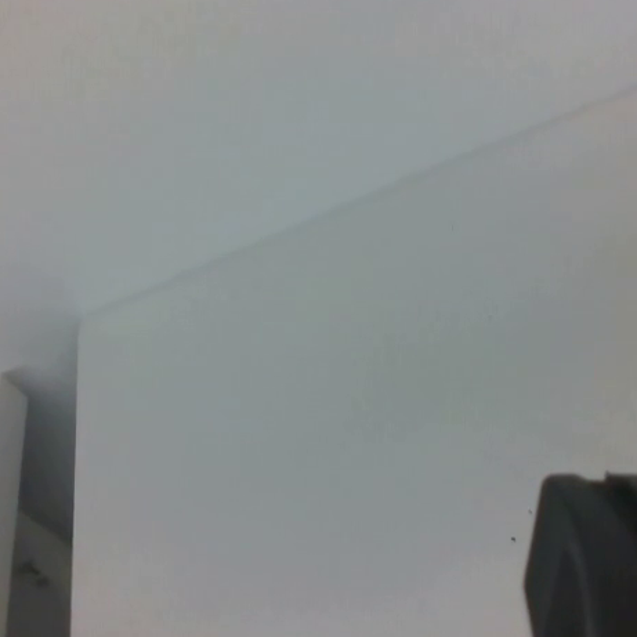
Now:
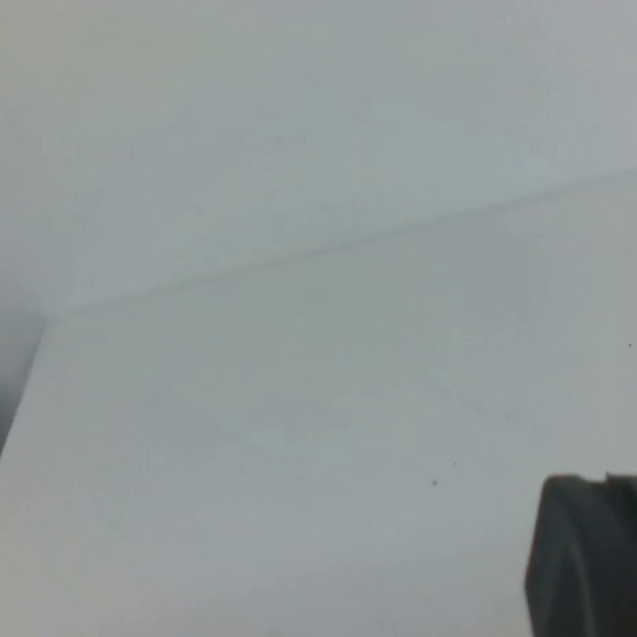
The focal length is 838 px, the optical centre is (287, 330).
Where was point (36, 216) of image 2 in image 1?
[41, 230]
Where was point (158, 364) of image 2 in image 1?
[203, 378]
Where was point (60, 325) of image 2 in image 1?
[92, 326]
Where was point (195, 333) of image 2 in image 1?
[233, 334]
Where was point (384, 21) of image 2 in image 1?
out of view
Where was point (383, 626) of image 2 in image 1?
out of view
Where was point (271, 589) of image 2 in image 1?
out of view
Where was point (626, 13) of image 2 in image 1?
out of view
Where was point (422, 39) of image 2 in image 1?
out of view
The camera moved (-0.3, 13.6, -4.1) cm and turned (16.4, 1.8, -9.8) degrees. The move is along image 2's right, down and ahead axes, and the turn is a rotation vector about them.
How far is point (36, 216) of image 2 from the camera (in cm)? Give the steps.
Same point in image 1: (41, 230)
Lens distortion: small
Without the rotation = (41, 230) rotated by (-16.4, -1.8, 9.8) degrees = (12, 427)
Parallax in y = 427 - 216 = 211 px
Pixels from centre = 427 - 330 = 97 px
Depth = (focal length · move down - pixels from centre · move ahead) / parallax = (838 · 13.6 - 97 · (-4.1)) / 211 = (11396.8 - (-397.7)) / 211 = 11794.5 / 211 = 55.9 cm
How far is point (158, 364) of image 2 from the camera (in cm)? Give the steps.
Same point in image 1: (203, 378)
Lens distortion: small
Without the rotation = (203, 378) rotated by (-16.4, -1.8, 9.8) degrees = (142, 610)
Parallax in y = 610 - 364 = 246 px
Pixels from centre = 610 - 330 = 280 px
Depth = (focal length · move down - pixels from centre · move ahead) / parallax = (838 · 13.6 - 280 · (-4.1)) / 246 = (11396.8 - (-1148)) / 246 = 12544.8 / 246 = 51.0 cm
